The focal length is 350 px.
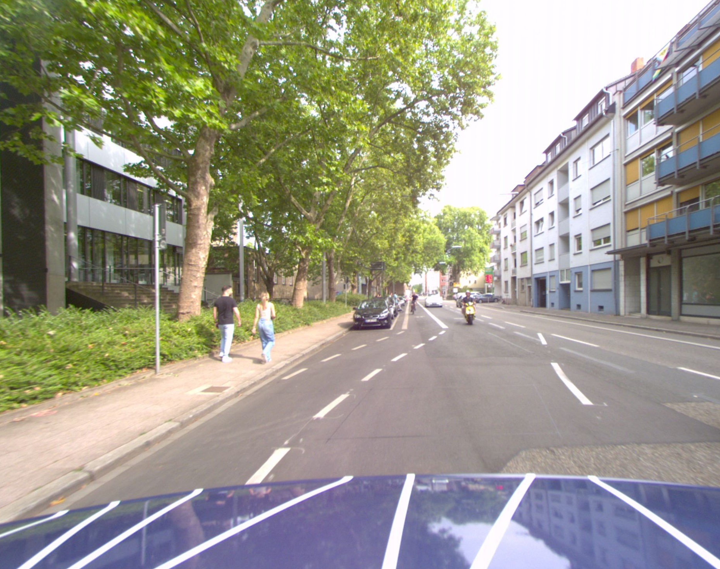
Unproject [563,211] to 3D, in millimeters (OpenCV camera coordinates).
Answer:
(17047, -6066, 27497)

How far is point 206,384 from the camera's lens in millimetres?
7063

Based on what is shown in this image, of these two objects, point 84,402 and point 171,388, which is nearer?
point 84,402

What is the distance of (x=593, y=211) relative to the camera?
71.3 ft

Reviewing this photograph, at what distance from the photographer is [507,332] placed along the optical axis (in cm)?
1391

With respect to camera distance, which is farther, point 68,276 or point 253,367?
point 68,276

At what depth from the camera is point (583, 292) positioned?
23.1 m

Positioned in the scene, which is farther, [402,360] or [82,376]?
[402,360]

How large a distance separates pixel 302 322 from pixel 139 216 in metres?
16.1

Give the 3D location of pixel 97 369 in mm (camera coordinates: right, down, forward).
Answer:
(-4222, 1422, 6510)

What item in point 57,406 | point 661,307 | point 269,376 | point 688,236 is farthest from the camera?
point 661,307

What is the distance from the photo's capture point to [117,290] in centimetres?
1801

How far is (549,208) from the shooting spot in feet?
96.5

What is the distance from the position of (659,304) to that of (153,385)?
2041cm

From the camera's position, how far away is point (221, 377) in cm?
766

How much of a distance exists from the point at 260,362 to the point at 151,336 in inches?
80.7

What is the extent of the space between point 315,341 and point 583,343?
29.7ft

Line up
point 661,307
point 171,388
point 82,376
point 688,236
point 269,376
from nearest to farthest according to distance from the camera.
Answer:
point 82,376 < point 171,388 < point 269,376 < point 688,236 < point 661,307

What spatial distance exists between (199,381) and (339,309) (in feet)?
58.0

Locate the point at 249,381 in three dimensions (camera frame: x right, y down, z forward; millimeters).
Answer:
(-2125, 1952, 7460)

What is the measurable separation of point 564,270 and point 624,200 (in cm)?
876

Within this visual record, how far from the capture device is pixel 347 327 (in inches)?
726

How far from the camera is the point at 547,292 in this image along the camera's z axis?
29815 millimetres
